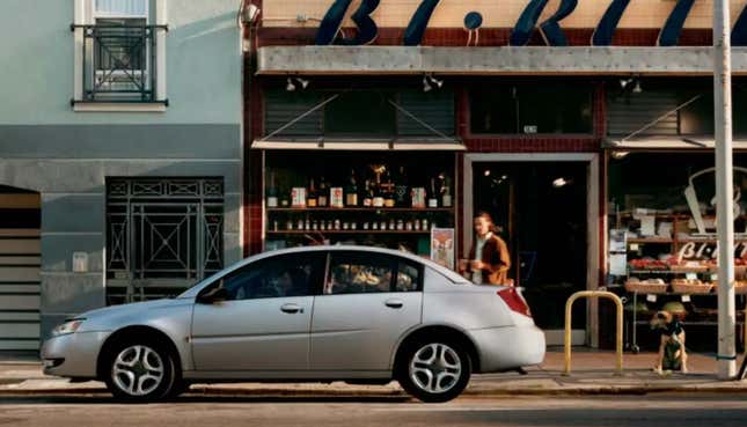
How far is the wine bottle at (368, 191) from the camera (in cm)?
1709.4
